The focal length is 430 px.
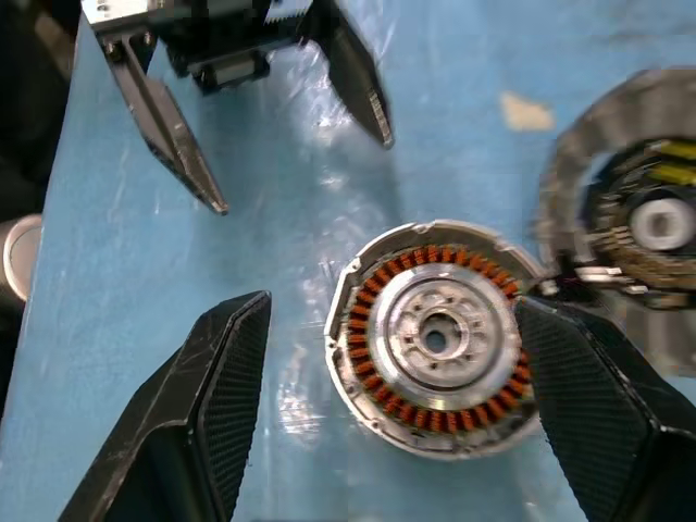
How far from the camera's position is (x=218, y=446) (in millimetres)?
67

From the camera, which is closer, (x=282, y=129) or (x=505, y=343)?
(x=505, y=343)

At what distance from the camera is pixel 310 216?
23.4 centimetres

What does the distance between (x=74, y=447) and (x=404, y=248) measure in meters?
0.179

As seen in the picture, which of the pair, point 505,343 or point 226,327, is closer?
point 226,327

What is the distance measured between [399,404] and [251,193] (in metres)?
0.141

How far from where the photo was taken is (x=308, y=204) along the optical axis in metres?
0.237

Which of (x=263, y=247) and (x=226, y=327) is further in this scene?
(x=263, y=247)

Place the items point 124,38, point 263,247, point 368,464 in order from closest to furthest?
point 124,38, point 368,464, point 263,247

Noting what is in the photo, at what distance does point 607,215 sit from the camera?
151 mm

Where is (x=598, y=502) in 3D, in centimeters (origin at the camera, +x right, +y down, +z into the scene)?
(4.2, 4.0, 7.0)

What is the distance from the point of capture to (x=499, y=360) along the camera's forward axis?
0.170 meters

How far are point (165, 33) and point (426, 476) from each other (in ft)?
0.700

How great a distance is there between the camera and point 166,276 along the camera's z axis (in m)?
0.227

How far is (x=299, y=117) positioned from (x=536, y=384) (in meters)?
0.211

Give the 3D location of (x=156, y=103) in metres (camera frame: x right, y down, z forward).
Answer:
(-0.068, -0.057, 0.155)

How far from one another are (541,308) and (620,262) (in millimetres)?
76

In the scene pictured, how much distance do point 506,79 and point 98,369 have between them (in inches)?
11.12

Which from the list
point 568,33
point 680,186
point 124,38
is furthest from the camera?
point 568,33

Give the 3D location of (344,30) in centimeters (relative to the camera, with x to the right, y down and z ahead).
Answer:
(0.0, -10.0, 18.5)

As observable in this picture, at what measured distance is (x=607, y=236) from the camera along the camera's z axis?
152 mm

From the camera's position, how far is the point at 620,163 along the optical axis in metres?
0.144

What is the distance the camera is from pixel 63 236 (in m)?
0.240
